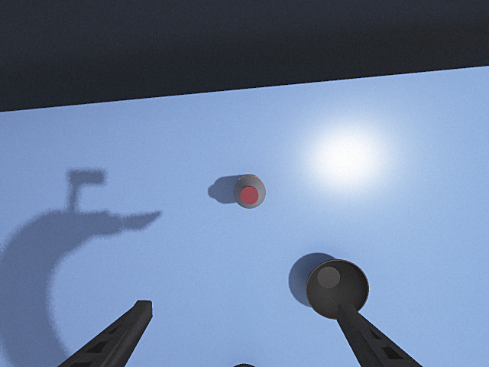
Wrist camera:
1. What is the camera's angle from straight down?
5°
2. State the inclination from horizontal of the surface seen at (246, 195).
0°
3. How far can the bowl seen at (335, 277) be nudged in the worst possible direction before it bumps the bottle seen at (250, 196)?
180mm
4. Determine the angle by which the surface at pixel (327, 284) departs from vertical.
88°
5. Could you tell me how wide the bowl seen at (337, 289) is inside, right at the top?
124mm
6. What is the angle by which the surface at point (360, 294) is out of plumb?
28°
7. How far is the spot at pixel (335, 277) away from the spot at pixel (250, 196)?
311mm
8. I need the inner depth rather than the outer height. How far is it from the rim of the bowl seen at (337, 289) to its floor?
52mm
